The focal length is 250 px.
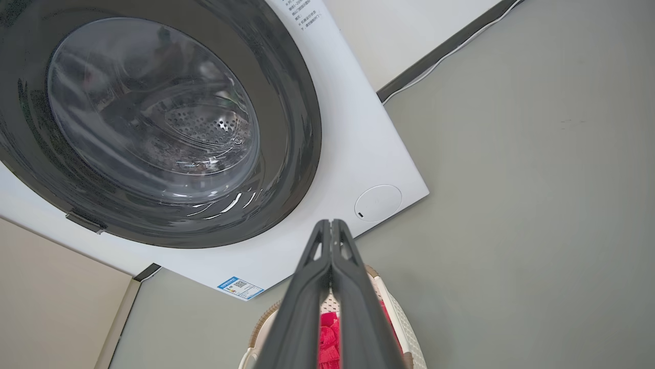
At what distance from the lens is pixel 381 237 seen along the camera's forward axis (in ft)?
1.841

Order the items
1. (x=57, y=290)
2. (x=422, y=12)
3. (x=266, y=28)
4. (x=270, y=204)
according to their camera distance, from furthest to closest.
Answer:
(x=57, y=290) > (x=422, y=12) > (x=270, y=204) > (x=266, y=28)

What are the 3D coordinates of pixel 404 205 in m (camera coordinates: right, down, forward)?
(0.167, 0.001, 0.543)

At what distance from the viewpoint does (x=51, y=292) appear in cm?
92.6

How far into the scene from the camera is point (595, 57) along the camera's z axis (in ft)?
1.492

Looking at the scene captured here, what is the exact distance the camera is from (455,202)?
488 millimetres

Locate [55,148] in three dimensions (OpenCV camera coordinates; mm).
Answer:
(-402, -84, 353)

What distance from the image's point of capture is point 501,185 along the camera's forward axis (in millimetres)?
445

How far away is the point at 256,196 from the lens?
0.439 meters

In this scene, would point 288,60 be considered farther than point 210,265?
No

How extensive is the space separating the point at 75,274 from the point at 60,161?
99.4 centimetres

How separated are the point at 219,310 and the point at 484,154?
0.816m

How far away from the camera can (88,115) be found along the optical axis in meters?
0.351

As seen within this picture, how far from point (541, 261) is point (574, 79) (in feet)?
1.277

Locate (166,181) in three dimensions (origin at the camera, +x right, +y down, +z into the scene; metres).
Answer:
(-0.292, -0.043, 0.453)

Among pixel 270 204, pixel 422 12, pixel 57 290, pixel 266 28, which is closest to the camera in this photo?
pixel 266 28

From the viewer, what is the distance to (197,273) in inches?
23.14

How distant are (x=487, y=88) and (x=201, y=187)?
2.249 feet

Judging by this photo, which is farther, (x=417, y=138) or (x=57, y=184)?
(x=417, y=138)

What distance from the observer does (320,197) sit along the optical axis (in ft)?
1.620

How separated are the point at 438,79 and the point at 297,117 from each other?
1.980 feet

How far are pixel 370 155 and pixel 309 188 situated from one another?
0.124m

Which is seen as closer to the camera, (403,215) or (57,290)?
(403,215)
